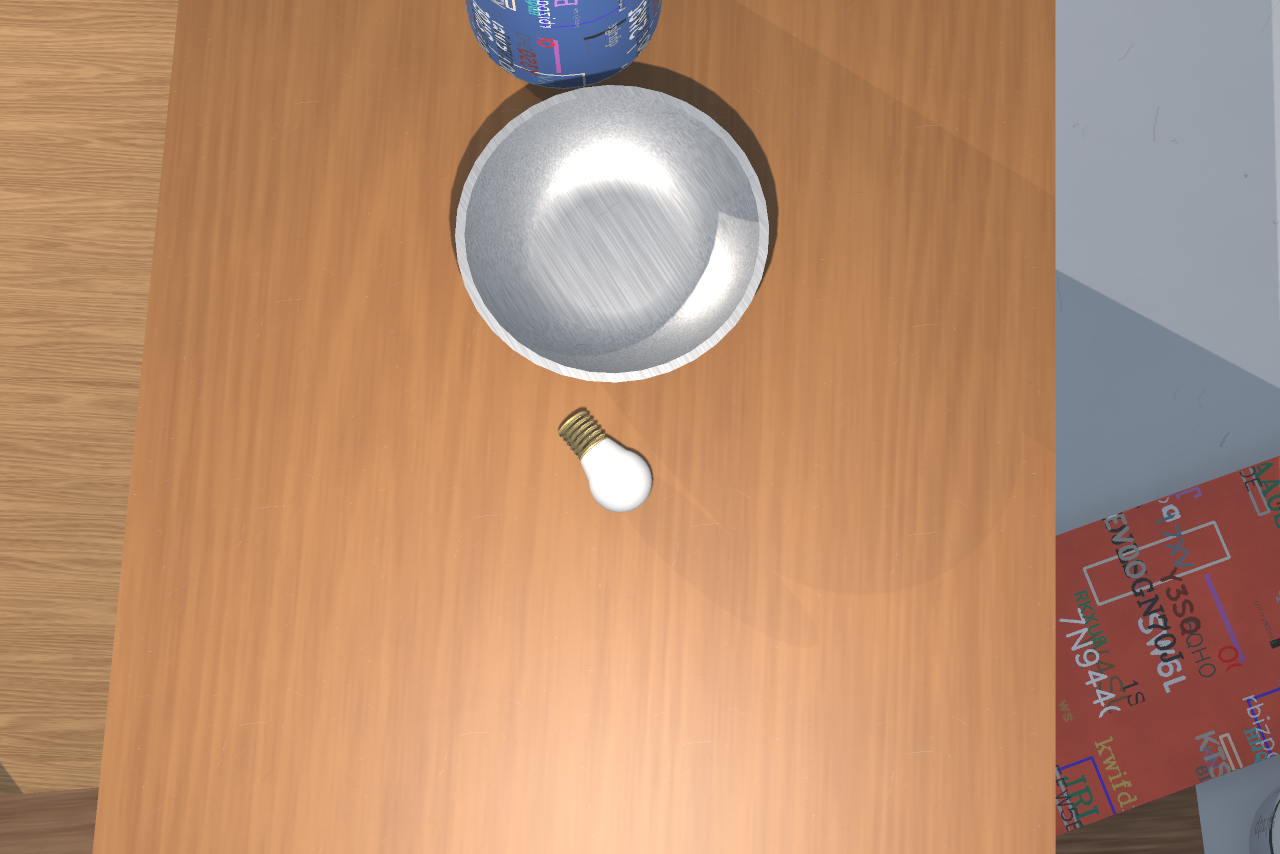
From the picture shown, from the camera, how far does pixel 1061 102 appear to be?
3.980 feet

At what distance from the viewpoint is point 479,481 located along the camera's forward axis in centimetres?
75.4

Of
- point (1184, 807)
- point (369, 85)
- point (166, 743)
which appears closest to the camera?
point (166, 743)

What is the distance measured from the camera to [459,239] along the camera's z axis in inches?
29.41

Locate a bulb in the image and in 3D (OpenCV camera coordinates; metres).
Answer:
(607, 465), at (-0.010, 0.012, 0.735)

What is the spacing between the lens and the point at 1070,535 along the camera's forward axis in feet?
3.755

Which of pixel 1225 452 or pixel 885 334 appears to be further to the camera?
pixel 1225 452

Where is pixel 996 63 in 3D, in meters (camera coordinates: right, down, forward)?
(0.120, -0.122, 0.788)

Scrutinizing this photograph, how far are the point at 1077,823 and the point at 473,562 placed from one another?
46.9 cm

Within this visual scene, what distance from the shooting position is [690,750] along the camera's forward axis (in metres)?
0.731

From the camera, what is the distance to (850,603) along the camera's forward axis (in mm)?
743

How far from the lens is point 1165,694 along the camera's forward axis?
3.689 feet

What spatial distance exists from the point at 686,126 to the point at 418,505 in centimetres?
15.0

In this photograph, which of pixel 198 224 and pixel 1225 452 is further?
pixel 1225 452

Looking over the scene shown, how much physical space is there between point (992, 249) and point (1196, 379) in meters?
0.437

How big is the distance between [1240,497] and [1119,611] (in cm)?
8.4

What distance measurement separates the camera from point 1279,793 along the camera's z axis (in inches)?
42.95

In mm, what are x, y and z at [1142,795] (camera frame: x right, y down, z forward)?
(239, 175, 1113)
